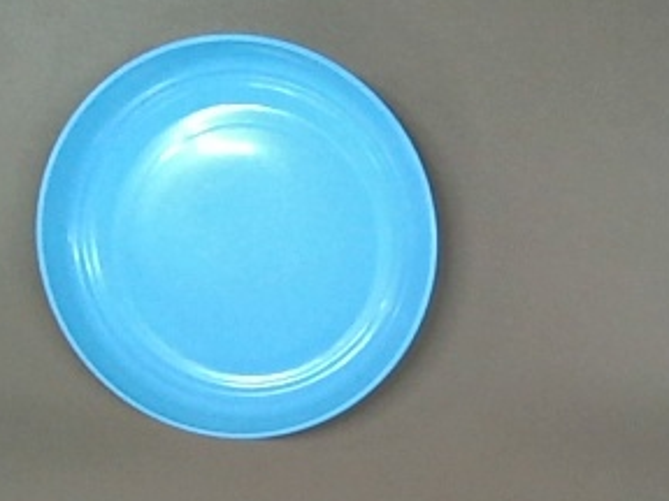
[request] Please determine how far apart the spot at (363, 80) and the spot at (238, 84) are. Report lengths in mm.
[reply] 63
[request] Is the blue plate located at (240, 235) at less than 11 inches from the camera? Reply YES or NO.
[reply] NO
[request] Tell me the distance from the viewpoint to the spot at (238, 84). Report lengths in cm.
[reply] 46
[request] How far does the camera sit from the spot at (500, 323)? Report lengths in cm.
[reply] 47
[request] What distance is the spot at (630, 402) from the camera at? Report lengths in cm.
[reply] 46
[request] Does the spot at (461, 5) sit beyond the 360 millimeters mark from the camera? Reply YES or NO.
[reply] YES
